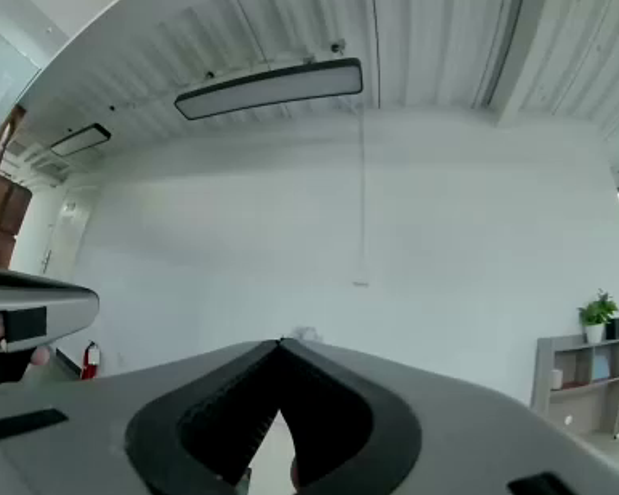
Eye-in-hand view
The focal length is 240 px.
The camera is separated from the point at (356, 76) by 1.06 metres.
Measured from the camera, the point at (297, 217) is 1.58 metres away.
The point at (242, 172) appears at a camera distance of 1.79 metres.
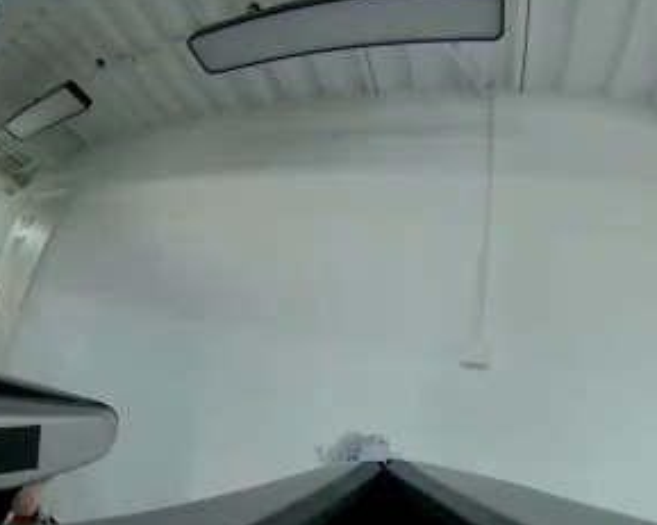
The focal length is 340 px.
The camera is separated from the point at (217, 80) by 1.92 metres.
Measured from the camera, the point at (244, 442) is 1.14 metres away.
The point at (519, 396) appears at a camera distance of 0.88 metres.
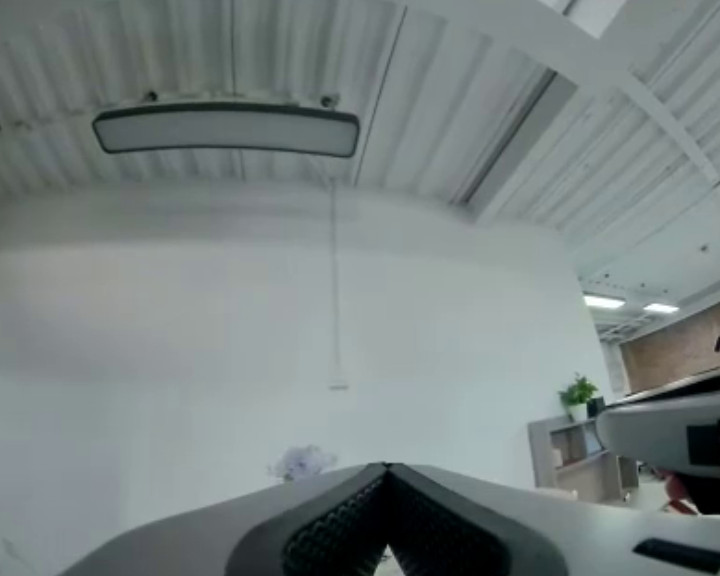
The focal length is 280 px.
The camera is separated from the point at (382, 210) by 1.82 metres.
Measured from the camera, the point at (308, 271) is 1.48 metres away.
The point at (596, 271) appears at a camera distance of 2.94 metres.
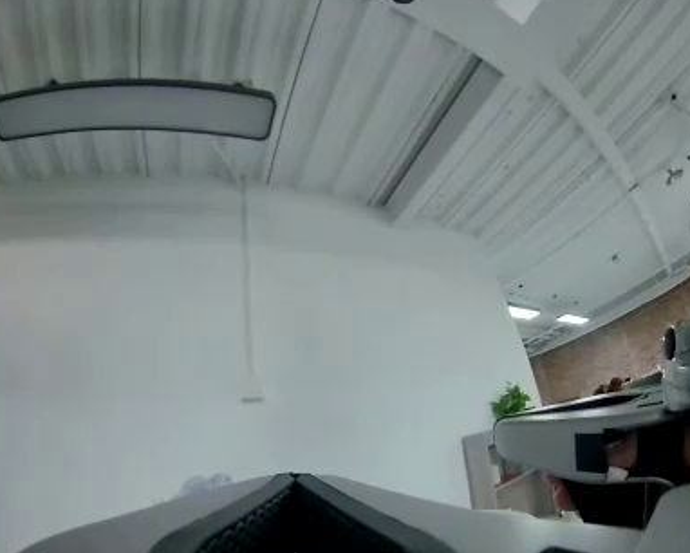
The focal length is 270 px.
The camera is separated from the point at (181, 329) by 0.95 metres.
Measured from the camera, the point at (288, 268) is 1.36 metres away.
The point at (102, 140) appears at a camera distance of 1.10 metres.
